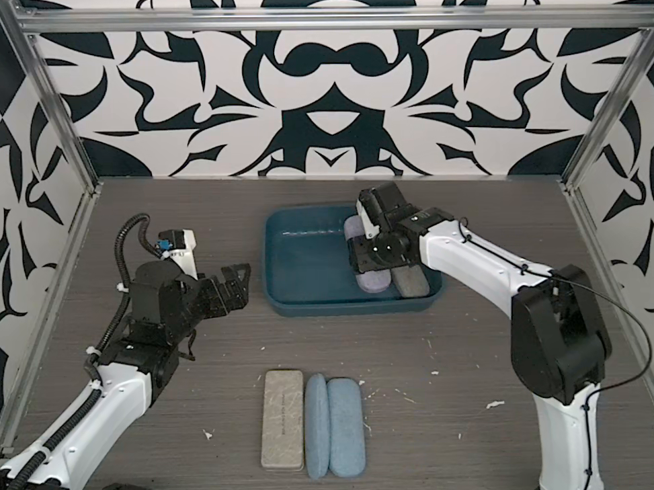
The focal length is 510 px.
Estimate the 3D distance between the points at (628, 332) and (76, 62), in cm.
124.9
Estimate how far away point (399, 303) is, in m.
1.013
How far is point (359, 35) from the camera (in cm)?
99.2
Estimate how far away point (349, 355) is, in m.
0.955
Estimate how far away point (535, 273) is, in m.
0.583
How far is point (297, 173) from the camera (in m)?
1.265
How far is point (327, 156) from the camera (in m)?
1.227
